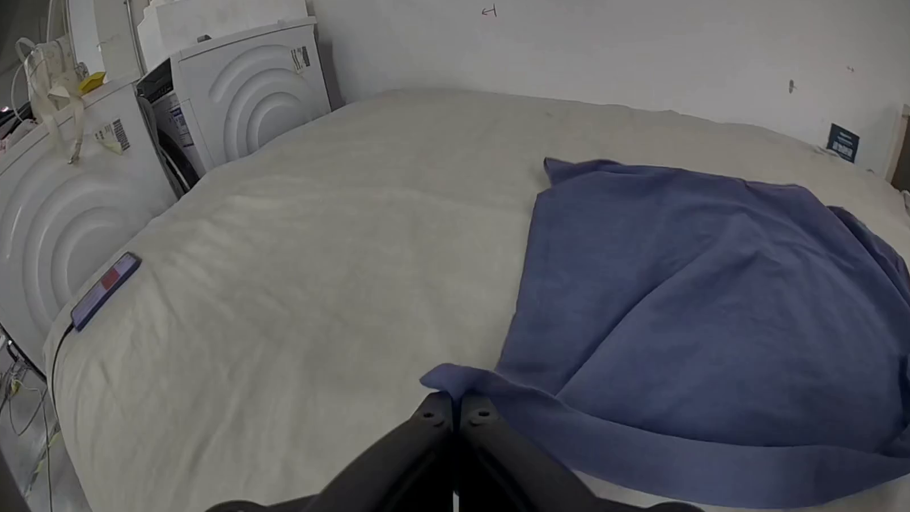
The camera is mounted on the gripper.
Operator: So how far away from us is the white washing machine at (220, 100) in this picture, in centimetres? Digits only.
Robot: 64.3
